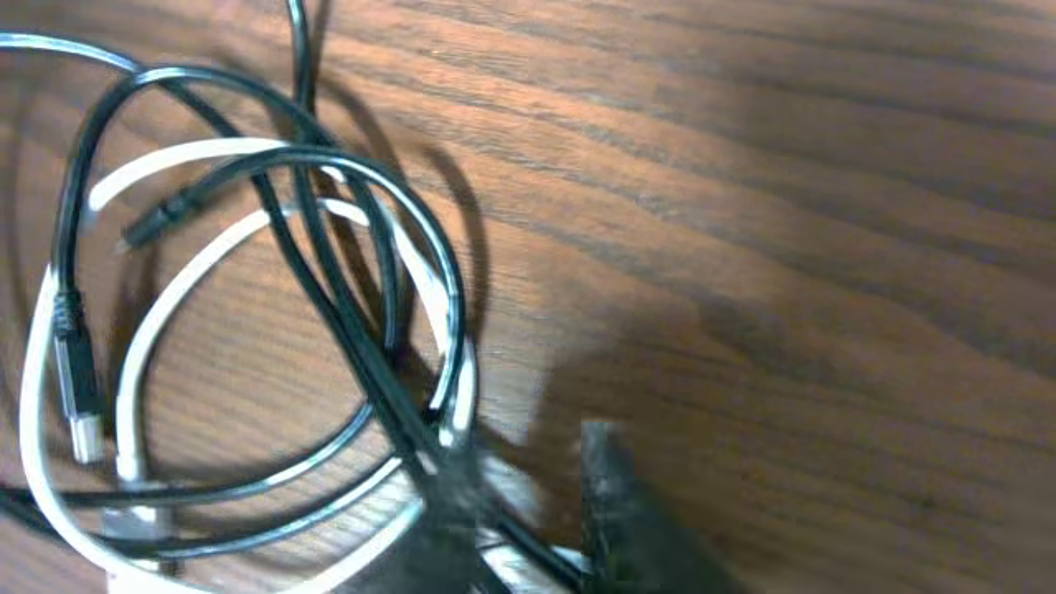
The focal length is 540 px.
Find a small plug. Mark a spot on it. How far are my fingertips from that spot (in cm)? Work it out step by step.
Where the fingertips would meet: pixel (522, 491), depth ≈ 9.5 cm
Small plug: pixel (83, 398), depth ≈ 14.0 cm
Ahead = object depth - fingertip depth = 14.0 - 9.5 = 4.5 cm
Right of the fingertips ≈ -11.6 cm
Down from the fingertips ≈ -0.7 cm
Total distance = √(ahead² + right² + down²) = √(4.5² + (-11.6)² + (-0.7)²) = 12.5 cm
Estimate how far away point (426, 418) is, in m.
0.120
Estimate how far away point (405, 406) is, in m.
0.118
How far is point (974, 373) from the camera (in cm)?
10.2
